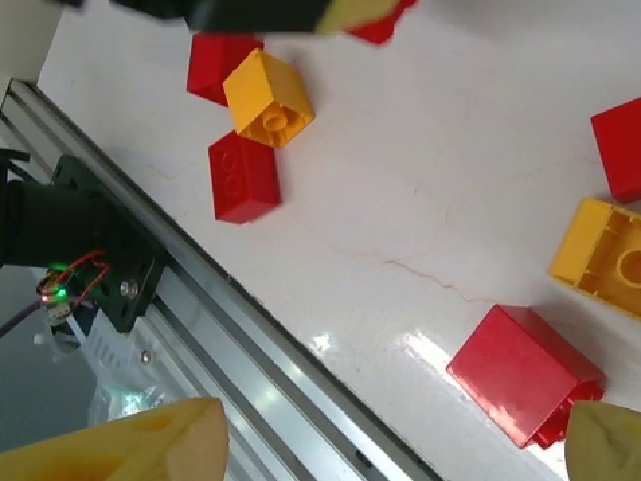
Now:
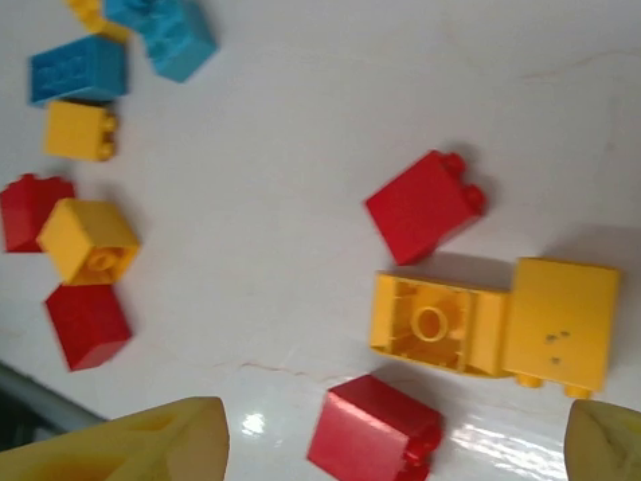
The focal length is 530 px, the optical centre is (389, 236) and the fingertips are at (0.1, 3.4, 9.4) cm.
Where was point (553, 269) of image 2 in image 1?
out of view
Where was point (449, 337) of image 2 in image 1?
out of view
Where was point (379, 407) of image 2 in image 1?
[534, 345]
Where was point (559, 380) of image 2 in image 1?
out of view
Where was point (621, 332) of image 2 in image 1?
out of view
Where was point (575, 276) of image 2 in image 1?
out of view
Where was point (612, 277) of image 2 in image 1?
out of view
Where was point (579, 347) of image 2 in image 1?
out of view
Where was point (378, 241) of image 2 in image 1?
[587, 167]
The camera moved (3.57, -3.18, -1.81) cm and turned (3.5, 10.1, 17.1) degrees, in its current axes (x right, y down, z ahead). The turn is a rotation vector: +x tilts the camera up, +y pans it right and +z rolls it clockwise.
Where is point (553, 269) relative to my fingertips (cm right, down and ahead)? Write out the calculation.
Match in image 1: out of view, so can't triangulate
Depth by eye ≈ 17.0 cm
Right of the camera = (x − centre x) × depth / focal length = (553 − 389) × 17.0 / 530 = 5.3 cm
Down from the camera = (y − centre y) × depth / focal length = (269 − 236) × 17.0 / 530 = 1.1 cm
Offset = (right, down, depth) − fingertips = (5.3, 1.1, 17.0) − (0.1, 3.4, 9.4) = (5.2, -2.3, 7.6) cm
Would the fingertips close on that exact spot? no
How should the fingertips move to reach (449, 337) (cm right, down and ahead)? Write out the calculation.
Match in image 1: out of view, so can't triangulate
Depth by eye ≈ 20.1 cm
Right of the camera = (x − centre x) × depth / focal length = (449 − 389) × 20.1 / 530 = 2.3 cm
Down from the camera = (y − centre y) × depth / focal length = (337 − 236) × 20.1 / 530 = 3.8 cm
Offset = (right, down, depth) − fingertips = (2.3, 3.8, 20.1) − (0.1, 3.4, 9.4) = (2.2, 0.4, 10.7) cm
Would the fingertips close on that exact spot? no
